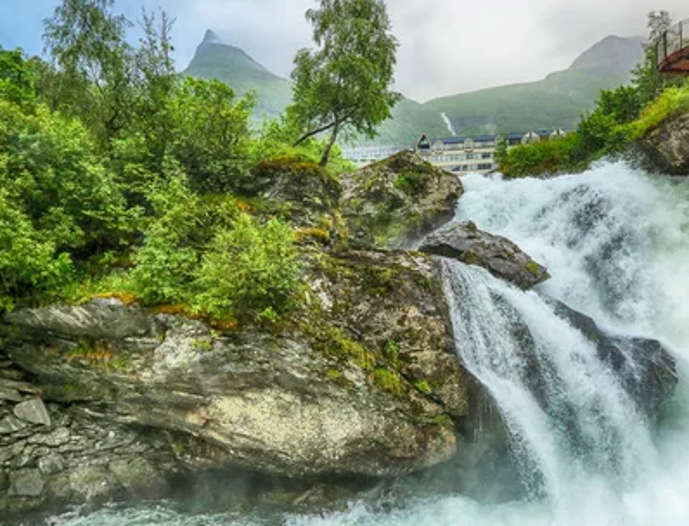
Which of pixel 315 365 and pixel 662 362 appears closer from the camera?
pixel 315 365

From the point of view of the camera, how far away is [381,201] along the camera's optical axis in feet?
84.2

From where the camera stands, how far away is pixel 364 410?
1135 centimetres

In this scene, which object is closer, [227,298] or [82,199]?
[227,298]

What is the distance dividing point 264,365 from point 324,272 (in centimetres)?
295

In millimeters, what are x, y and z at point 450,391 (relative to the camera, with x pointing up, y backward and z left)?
(-3192, -11890, -2673)

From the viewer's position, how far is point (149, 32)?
57.9ft

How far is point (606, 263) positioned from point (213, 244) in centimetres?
1493

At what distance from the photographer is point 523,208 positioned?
2279 centimetres

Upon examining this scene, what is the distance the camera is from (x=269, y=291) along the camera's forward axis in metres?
11.4

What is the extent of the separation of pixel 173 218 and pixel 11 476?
22.5 feet

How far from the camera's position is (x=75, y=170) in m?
13.2

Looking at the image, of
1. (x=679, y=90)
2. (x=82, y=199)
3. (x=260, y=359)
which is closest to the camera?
(x=260, y=359)

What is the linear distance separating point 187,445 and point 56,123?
8883mm

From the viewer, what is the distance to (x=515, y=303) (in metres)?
14.0

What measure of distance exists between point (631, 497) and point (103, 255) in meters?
14.5

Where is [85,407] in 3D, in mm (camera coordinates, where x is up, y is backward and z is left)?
(-3383, -12176, 5954)

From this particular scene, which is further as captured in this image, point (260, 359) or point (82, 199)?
point (82, 199)

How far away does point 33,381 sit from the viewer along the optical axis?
12388 millimetres

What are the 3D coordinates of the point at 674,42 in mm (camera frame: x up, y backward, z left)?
(8702, -18071, -13028)

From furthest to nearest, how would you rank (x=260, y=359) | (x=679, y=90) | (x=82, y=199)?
(x=679, y=90)
(x=82, y=199)
(x=260, y=359)

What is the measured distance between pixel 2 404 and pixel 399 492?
31.1ft

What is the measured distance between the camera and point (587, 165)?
24807 mm
